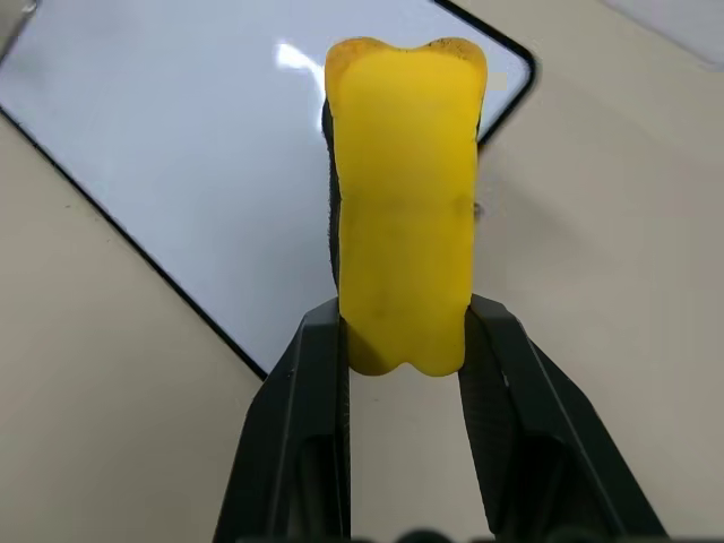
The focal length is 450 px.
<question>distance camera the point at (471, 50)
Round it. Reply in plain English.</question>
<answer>Measured from the camera, the point at (471, 50) is 0.09 m away.</answer>
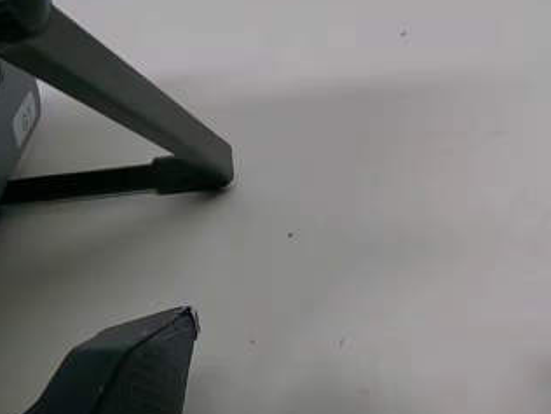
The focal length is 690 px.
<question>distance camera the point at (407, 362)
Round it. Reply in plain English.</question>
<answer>Measured from the camera, the point at (407, 362) is 0.13 m away.</answer>
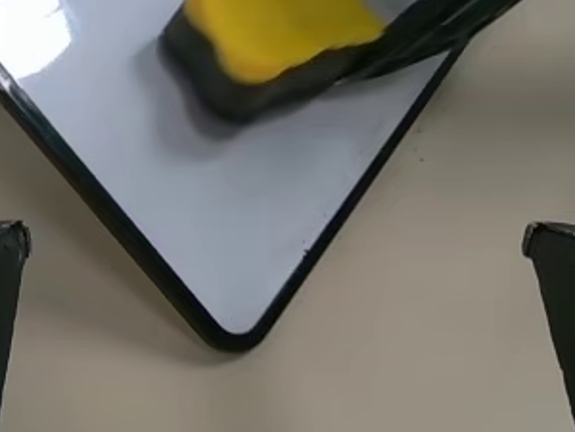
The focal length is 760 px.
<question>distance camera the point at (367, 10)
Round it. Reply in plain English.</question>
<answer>Measured from the camera, the point at (367, 10) is 0.23 m away.</answer>
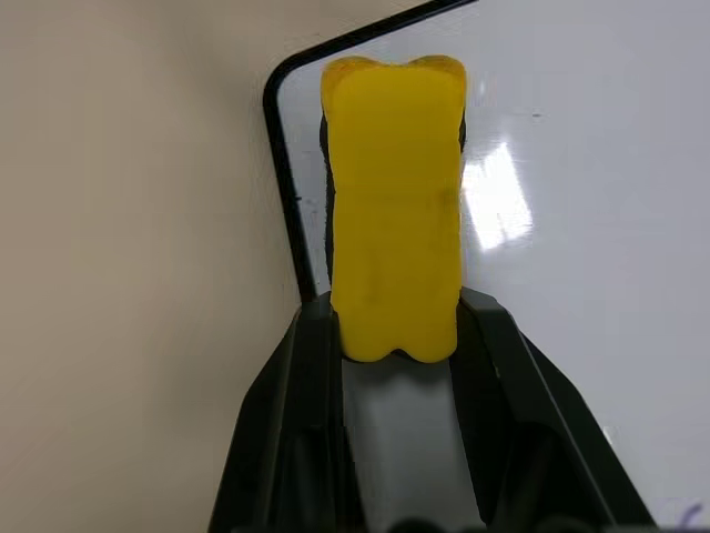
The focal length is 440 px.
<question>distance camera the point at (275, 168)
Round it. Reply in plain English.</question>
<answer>Measured from the camera, the point at (275, 168) is 0.12 m away.</answer>
